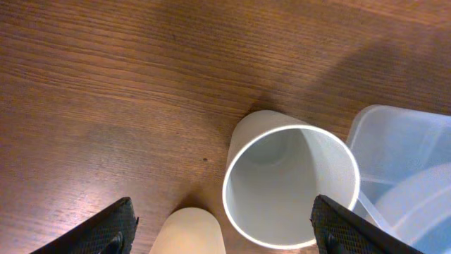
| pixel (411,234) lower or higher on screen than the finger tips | lower |
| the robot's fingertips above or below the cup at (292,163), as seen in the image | below |
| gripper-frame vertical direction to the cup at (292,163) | down |
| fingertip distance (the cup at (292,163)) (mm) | 121 |
